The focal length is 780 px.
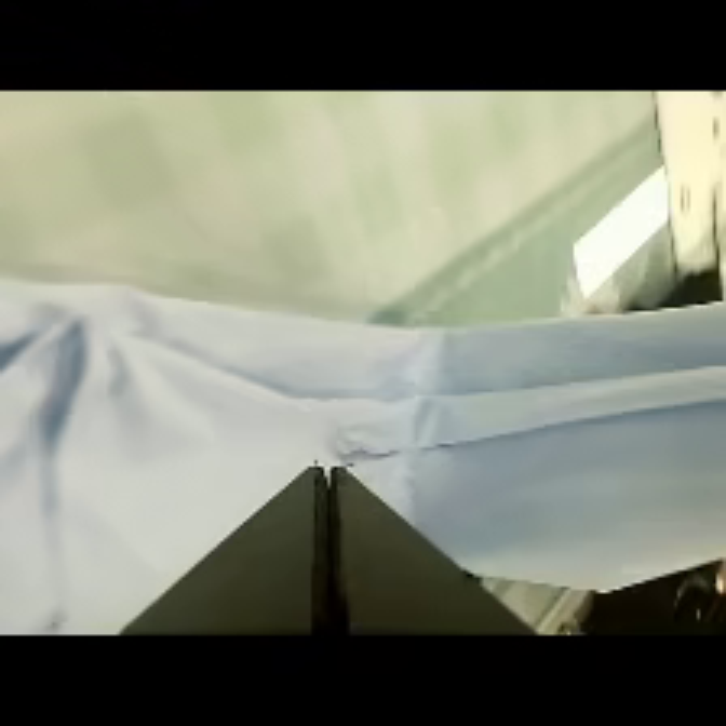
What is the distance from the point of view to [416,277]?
513 mm

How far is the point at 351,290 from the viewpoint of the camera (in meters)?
0.474

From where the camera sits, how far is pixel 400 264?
0.501 m

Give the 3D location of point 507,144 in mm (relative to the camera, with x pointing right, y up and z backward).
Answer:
(122, 168, -564)

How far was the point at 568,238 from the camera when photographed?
63.6 centimetres

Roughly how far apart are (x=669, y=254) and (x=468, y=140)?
1.091 feet

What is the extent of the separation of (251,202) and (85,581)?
0.688ft

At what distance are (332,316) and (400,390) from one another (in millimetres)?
76

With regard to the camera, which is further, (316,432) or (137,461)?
(316,432)

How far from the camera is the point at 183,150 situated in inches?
15.00

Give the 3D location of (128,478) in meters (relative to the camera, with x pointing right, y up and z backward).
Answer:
(-0.104, -0.051, -0.385)

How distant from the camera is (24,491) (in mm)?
351

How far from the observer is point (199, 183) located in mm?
390

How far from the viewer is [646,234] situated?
0.727 m

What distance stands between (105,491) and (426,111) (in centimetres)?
30.7

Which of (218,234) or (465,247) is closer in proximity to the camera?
(218,234)

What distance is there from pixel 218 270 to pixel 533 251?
0.293 meters

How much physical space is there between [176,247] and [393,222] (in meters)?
0.160

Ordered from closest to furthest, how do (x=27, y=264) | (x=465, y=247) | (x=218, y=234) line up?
(x=27, y=264), (x=218, y=234), (x=465, y=247)

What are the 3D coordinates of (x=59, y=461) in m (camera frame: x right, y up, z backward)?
(-0.129, -0.040, -0.361)

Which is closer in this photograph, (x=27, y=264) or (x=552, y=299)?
(x=27, y=264)

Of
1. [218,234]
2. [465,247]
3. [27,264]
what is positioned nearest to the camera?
[27,264]

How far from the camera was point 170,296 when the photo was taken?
389 mm
